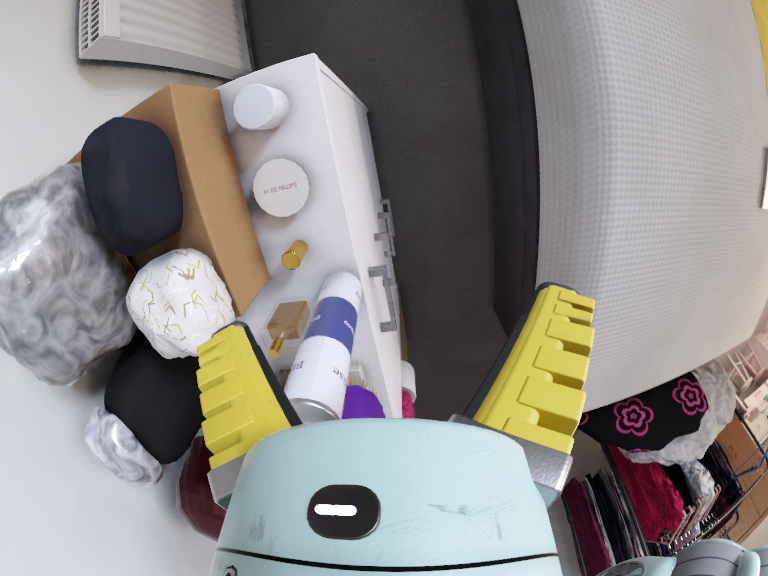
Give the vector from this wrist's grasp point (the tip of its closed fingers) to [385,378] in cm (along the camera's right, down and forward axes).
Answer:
(0.0, 14.0, 39.0)

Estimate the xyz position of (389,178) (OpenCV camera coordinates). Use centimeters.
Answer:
(2.2, -43.0, 111.8)

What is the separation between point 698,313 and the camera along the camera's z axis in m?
0.551

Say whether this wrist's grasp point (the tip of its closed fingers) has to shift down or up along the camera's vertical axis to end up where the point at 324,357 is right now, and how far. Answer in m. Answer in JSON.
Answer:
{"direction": "down", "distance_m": 0.041}

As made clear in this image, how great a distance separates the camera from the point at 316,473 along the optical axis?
0.036m

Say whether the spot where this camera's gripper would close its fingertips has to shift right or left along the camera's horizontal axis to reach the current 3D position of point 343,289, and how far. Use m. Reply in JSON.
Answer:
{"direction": "left", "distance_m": 0.051}

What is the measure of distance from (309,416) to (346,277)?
20.6 cm

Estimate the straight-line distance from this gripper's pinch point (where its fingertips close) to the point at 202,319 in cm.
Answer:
21.1

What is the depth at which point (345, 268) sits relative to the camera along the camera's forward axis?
394 mm

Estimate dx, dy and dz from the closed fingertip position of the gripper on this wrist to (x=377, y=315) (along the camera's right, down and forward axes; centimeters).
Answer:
(-1.4, 3.0, 41.2)

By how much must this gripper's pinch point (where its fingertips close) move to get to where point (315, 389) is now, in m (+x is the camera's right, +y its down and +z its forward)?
(-0.056, 0.060, 0.101)

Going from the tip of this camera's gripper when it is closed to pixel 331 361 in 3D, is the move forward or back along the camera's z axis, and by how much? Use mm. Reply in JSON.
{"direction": "forward", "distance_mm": 133}

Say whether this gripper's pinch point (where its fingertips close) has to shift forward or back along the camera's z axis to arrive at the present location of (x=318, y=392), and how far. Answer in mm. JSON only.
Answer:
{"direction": "forward", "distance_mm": 99}

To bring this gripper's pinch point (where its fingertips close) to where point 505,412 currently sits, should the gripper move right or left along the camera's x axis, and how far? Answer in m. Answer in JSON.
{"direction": "right", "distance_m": 0.024}

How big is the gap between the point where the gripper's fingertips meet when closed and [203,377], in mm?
71

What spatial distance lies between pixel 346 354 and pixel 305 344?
0.040m

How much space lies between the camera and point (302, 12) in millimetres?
770

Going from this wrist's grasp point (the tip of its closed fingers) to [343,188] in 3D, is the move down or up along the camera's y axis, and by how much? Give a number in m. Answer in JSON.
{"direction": "up", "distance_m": 0.142}

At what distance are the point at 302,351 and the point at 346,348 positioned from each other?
1.69 inches

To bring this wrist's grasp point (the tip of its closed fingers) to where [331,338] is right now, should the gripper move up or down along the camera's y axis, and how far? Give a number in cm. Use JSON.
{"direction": "down", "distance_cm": 2.8}
